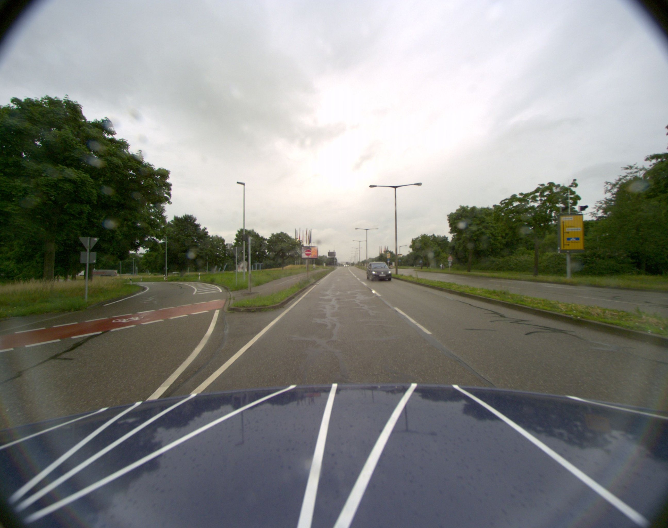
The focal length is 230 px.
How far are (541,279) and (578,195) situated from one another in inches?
345

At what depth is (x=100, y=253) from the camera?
21.0 metres

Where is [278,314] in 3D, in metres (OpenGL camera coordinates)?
(-1.98, -1.67, -8.19)

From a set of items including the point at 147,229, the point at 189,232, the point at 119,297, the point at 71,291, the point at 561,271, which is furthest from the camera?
the point at 189,232

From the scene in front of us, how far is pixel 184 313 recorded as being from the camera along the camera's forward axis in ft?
30.1

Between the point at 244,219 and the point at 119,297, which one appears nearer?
the point at 119,297

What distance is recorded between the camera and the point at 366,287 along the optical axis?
16.1m

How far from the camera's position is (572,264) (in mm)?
25525

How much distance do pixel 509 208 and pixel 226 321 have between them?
27937 millimetres

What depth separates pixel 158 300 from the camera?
44.3 feet

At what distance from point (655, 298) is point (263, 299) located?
1811 centimetres

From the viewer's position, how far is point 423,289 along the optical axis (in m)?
13.8

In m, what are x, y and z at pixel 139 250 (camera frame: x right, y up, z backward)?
(-22.36, 1.87, -26.81)

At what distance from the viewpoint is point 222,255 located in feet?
236

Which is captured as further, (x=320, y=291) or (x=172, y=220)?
(x=172, y=220)

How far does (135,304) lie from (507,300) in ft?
55.4

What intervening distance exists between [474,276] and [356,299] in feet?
85.3

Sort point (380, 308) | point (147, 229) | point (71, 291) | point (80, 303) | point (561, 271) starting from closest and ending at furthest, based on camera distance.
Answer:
point (380, 308) → point (80, 303) → point (71, 291) → point (147, 229) → point (561, 271)

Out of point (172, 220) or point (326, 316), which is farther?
point (172, 220)

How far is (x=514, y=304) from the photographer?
7558mm

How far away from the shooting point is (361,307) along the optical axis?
8904 mm

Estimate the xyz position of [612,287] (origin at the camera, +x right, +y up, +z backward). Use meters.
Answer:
(17.99, -1.33, -15.20)

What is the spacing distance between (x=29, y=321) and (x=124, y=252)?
74.6ft
